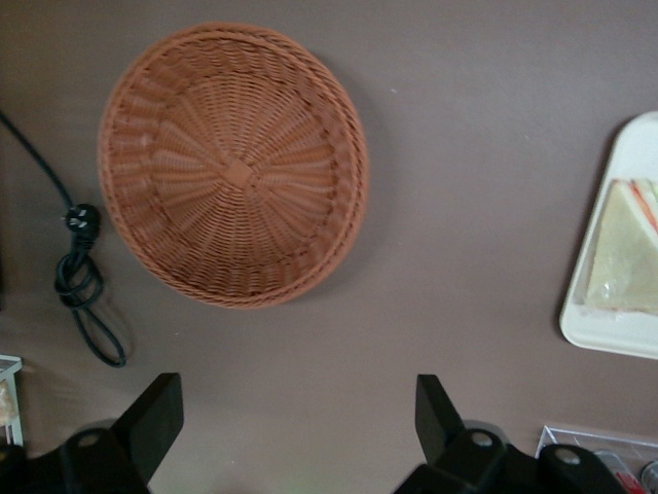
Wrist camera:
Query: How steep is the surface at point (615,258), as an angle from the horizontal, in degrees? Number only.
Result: 0
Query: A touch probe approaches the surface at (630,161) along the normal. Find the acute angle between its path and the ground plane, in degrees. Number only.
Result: 86
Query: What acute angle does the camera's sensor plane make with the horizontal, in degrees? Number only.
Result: 16
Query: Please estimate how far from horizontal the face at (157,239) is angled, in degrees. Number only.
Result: 60
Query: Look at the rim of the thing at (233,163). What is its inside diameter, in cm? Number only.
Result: 27.3
